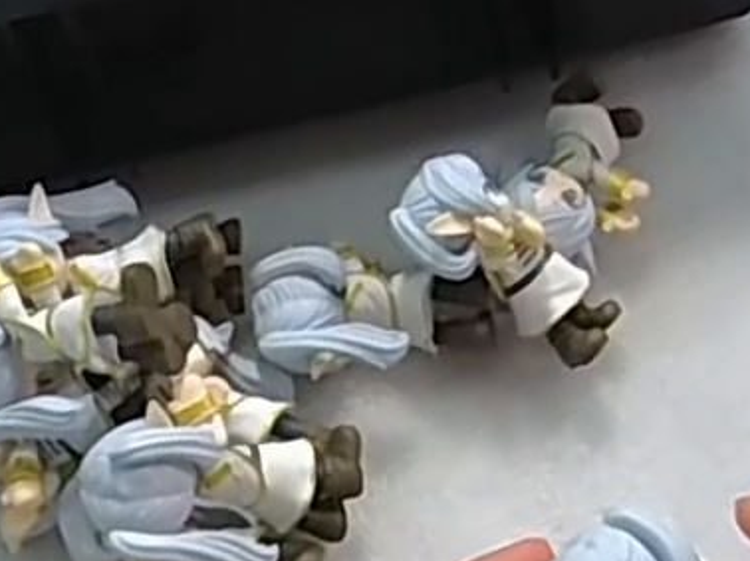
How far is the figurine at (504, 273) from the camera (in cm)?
31.6
